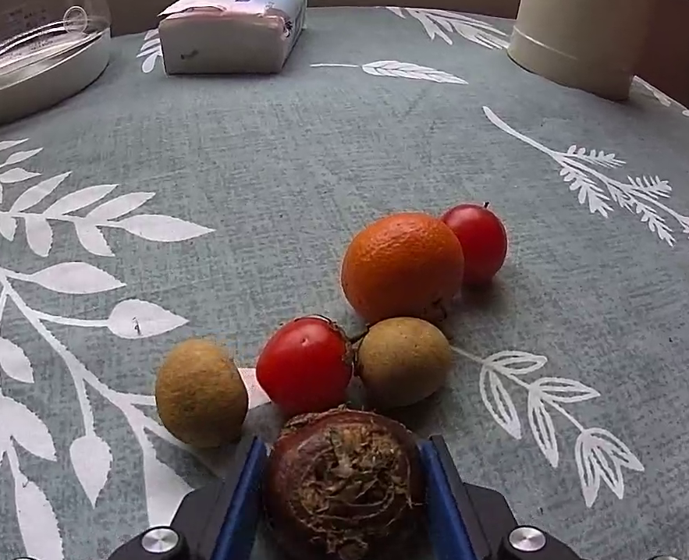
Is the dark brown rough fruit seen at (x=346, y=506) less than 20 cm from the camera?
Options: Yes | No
Yes
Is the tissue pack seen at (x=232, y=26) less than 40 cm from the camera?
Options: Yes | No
Yes
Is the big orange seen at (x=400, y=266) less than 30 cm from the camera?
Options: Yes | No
Yes
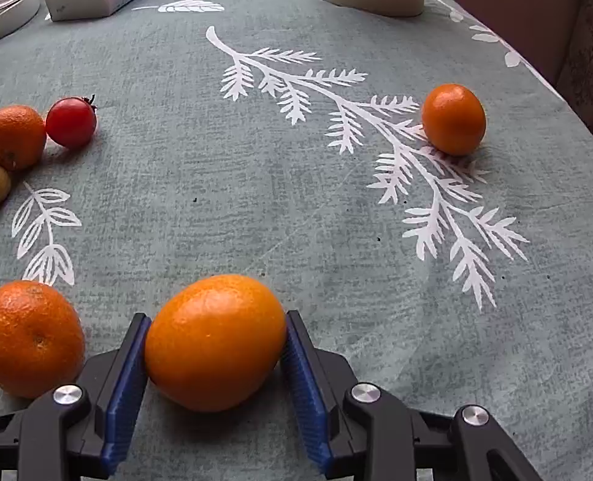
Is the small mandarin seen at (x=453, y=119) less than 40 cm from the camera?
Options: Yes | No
Yes
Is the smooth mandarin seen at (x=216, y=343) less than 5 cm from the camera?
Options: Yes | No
No
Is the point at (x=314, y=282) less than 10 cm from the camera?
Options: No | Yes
No
